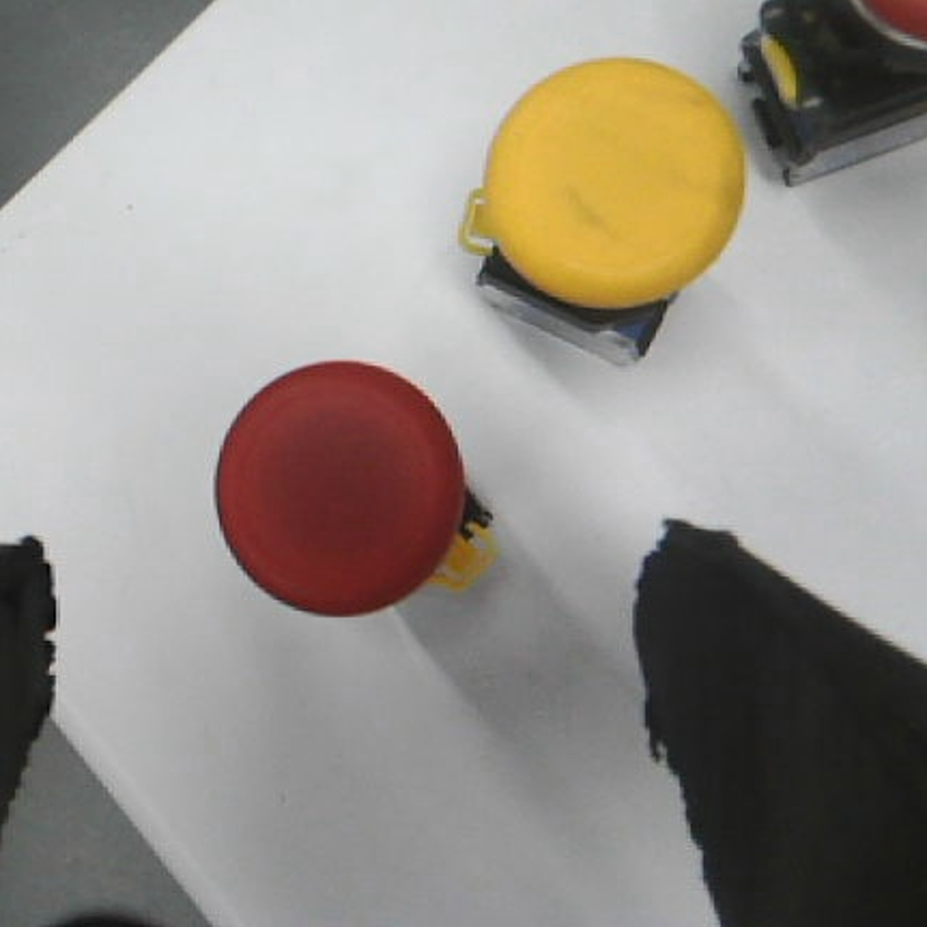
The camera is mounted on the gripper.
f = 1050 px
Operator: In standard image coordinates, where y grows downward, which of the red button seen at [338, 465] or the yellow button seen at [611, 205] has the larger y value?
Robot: the red button
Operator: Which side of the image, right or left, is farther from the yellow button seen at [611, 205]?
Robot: left
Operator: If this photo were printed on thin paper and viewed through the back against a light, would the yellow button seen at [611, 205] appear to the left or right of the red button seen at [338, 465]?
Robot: left
